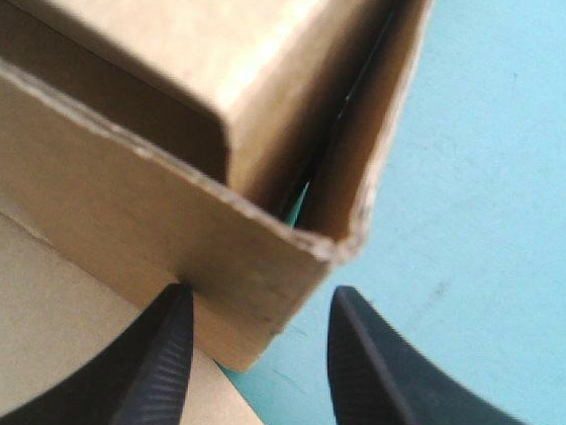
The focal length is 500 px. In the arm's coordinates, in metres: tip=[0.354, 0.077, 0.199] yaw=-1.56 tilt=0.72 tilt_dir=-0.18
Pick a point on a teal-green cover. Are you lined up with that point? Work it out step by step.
Teal-green cover: at (499, 172)
Going straight down, the gripper lands at: (245, 327)
Offset right in the image ≈ 0.159 m
Offset up in the image ≈ 0.097 m
Image right, in the arm's axes = (cos(yaw), sin(yaw)) = (cos(-1.56), sin(-1.56)) = (0.011, -1.000)
Image up, in the arm's axes = (-sin(yaw), cos(yaw)) = (1.000, 0.011)
Move = offset right × image right + offset up × image up = 0.159 × (0.011, -1.000) + 0.097 × (1.000, 0.011) = (0.099, -0.158) m
New position = tip + move = (0.354, 0.077) + (0.099, -0.158) = (0.453, -0.081) m
Length of the move = √(0.099² + (-0.158)²) = 0.186 m
Lined up (within 0.02 m)? 0.186 ≥ 0.02, so no
